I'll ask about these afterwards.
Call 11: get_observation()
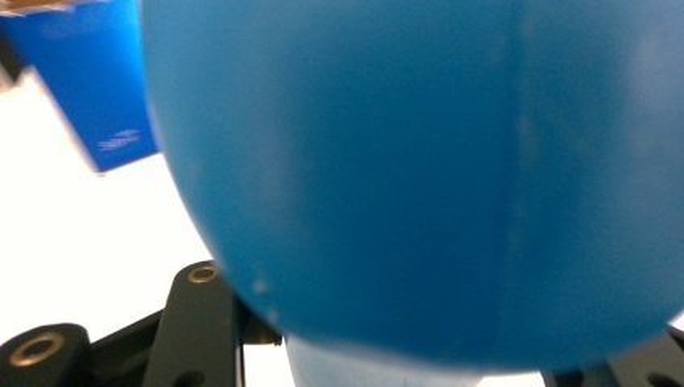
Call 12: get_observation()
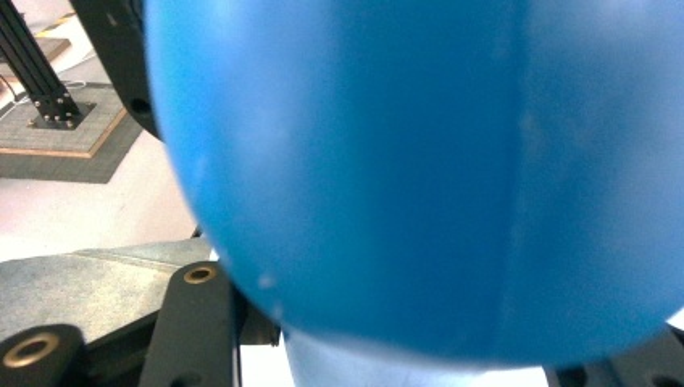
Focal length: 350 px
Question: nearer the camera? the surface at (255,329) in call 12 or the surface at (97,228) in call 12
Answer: The surface at (255,329) in call 12.

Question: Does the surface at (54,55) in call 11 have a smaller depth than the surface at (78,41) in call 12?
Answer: Yes.

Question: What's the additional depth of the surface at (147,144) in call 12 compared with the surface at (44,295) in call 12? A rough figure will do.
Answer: Roughly 101 cm.

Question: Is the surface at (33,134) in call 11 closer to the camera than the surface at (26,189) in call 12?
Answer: Yes.

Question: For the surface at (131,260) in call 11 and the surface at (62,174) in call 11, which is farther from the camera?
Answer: The surface at (62,174) in call 11.

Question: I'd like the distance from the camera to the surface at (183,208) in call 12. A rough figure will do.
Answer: Roughly 114 cm.

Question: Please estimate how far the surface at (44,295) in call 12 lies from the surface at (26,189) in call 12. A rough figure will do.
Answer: Roughly 111 cm.

